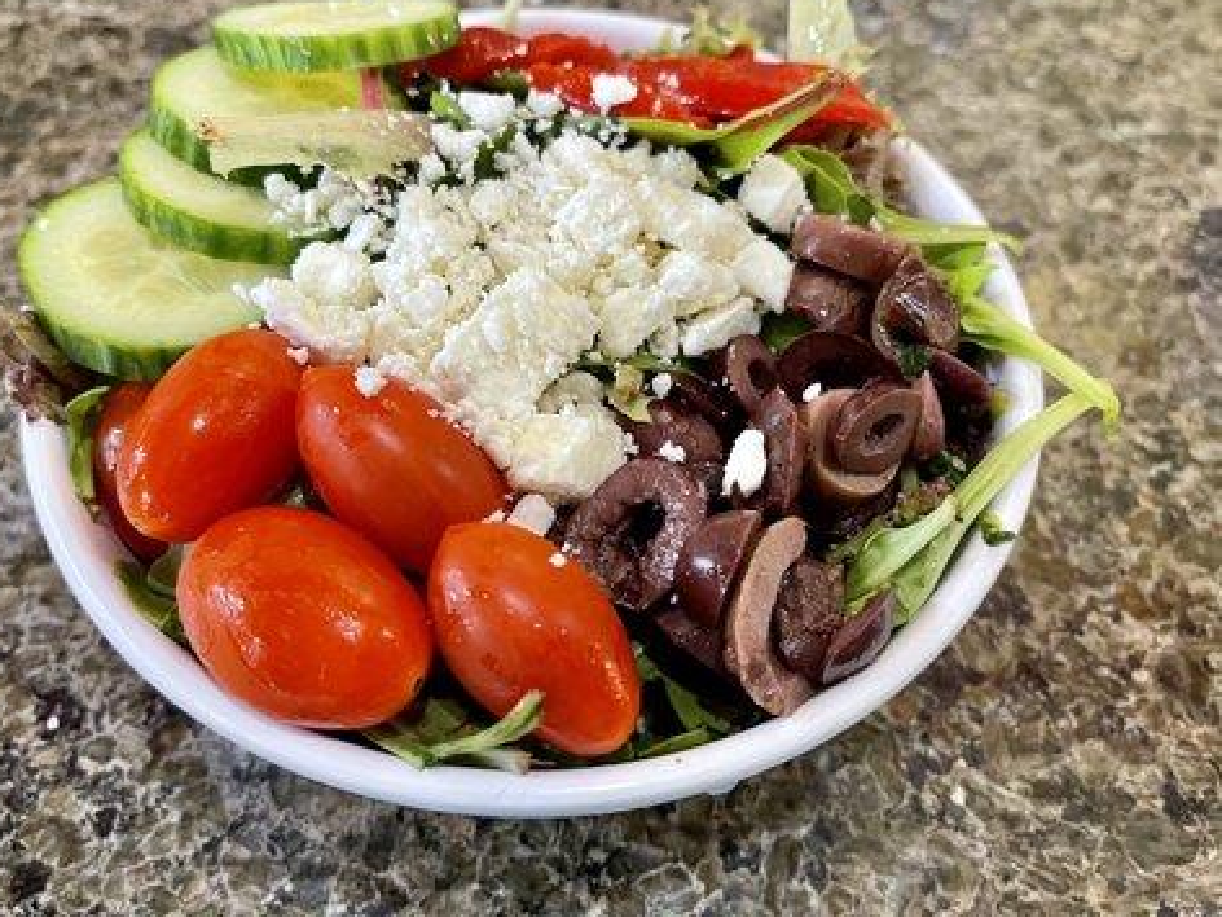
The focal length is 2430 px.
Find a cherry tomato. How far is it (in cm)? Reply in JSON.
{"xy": [304, 620], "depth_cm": 35.4}
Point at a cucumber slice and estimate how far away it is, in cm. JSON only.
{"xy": [125, 286], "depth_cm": 40.4}
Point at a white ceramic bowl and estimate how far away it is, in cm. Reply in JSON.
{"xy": [596, 781], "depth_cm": 35.6}
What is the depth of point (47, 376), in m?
0.401
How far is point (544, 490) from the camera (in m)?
0.379
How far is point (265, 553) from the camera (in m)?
0.360
